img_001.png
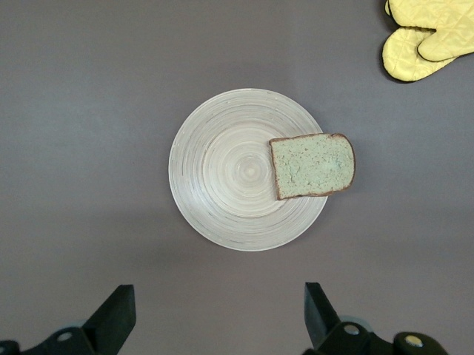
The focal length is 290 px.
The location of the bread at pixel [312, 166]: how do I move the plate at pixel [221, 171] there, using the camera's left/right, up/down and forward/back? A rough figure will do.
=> Right: 6 inches, then up: 0 inches, then back: 2 inches.
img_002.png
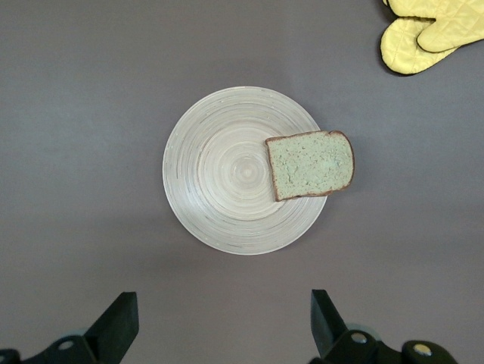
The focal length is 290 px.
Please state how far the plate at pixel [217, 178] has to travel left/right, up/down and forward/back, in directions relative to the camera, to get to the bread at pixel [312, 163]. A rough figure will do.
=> Right: 7 inches, then up: 1 inch, then back: 2 inches.
